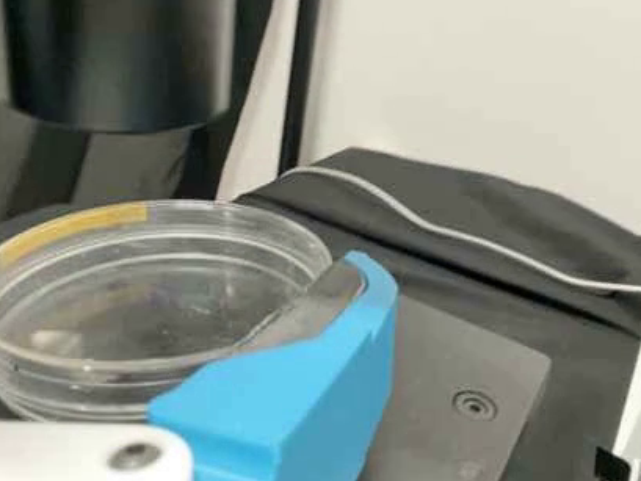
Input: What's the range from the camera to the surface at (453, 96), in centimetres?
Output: about 90 centimetres
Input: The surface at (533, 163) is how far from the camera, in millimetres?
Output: about 881 millimetres
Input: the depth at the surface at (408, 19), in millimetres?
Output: about 902 millimetres
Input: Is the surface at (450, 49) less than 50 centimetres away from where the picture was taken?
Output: nope
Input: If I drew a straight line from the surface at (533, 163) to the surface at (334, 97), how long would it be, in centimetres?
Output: about 30 centimetres
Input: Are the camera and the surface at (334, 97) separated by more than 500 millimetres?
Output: yep
